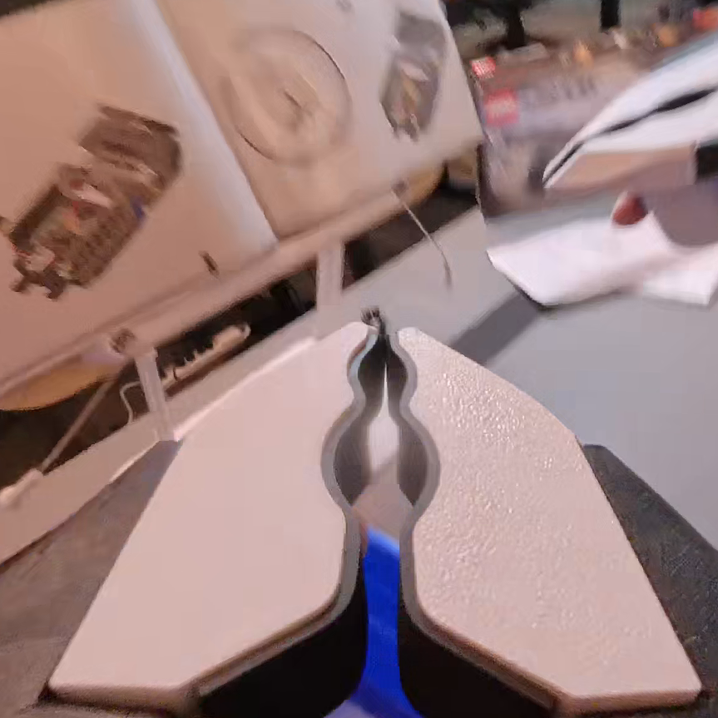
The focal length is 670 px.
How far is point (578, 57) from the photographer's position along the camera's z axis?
62.8 centimetres

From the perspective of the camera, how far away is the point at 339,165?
0.381 meters

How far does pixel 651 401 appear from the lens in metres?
0.441

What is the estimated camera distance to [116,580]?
0.074 m

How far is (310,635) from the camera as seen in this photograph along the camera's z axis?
2.65 inches

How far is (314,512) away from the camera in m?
0.082

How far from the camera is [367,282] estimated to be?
67.4cm

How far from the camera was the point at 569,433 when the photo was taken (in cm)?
9.5
